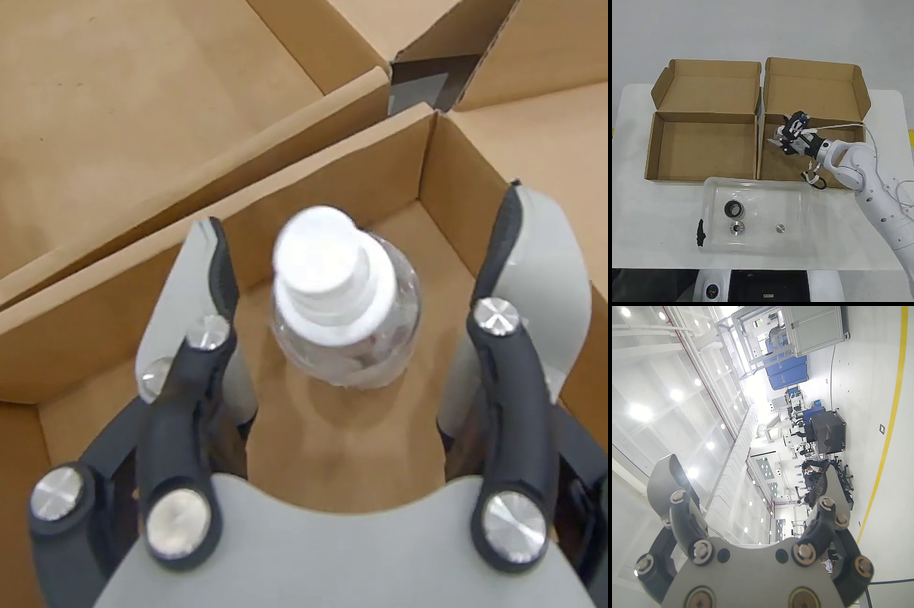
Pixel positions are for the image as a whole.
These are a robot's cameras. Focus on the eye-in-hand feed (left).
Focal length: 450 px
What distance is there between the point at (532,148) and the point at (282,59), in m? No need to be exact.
0.17 meters.
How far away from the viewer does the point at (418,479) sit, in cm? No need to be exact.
20 centimeters.
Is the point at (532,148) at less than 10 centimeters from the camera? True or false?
False.
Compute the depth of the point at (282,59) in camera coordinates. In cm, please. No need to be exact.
26 centimeters.
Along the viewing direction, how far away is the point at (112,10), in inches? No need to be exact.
11 inches.
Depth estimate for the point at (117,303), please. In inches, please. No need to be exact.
7 inches.
